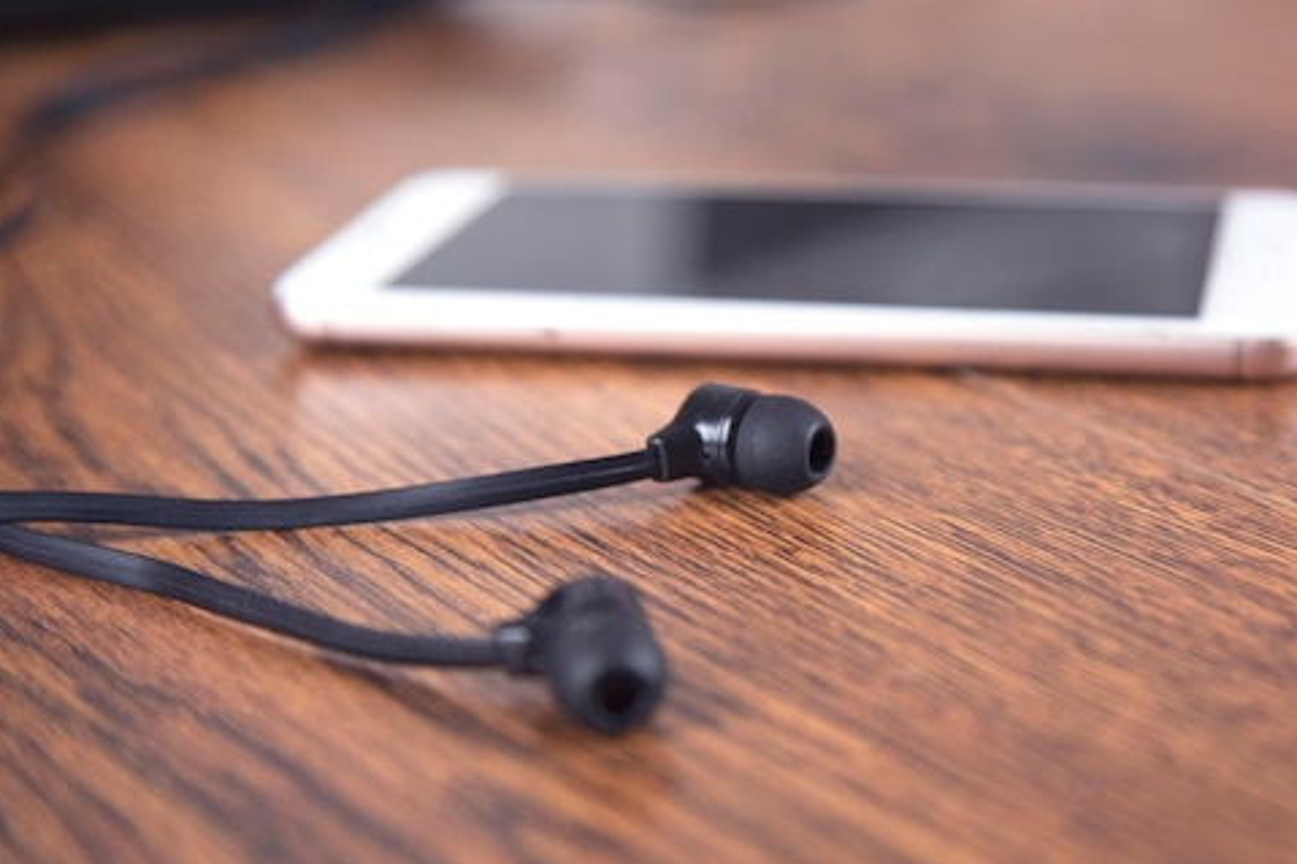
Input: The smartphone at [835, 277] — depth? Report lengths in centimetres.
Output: about 34 centimetres
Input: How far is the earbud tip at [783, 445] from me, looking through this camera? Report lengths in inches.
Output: about 12 inches
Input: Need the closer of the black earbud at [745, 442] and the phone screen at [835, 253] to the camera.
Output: the black earbud
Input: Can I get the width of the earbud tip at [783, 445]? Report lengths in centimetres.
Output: about 1 centimetre
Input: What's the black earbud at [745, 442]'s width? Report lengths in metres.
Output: about 0.01 metres
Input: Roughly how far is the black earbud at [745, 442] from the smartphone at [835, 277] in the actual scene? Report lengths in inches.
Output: about 2 inches
